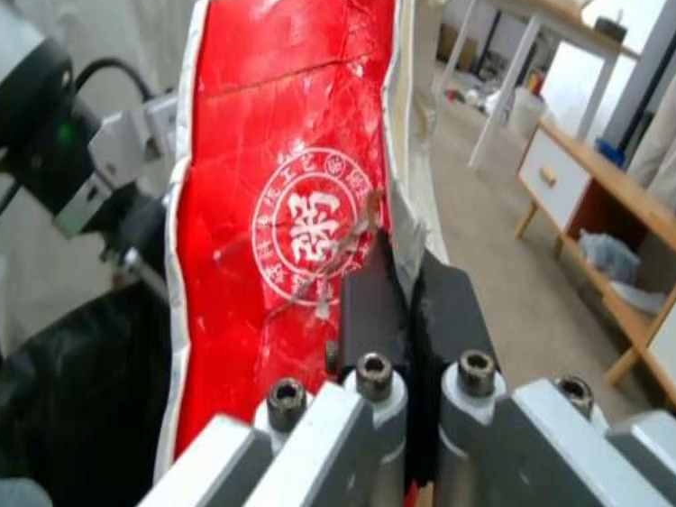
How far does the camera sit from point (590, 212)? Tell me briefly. It's roughly 5.1 ft from the lens.
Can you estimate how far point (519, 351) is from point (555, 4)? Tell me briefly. My estimate is 5.2 ft.
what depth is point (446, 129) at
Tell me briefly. 9.6 ft.
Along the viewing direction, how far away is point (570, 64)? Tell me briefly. It's 12.6 ft away.
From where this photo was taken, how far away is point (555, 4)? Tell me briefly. About 7.1 ft from the camera.
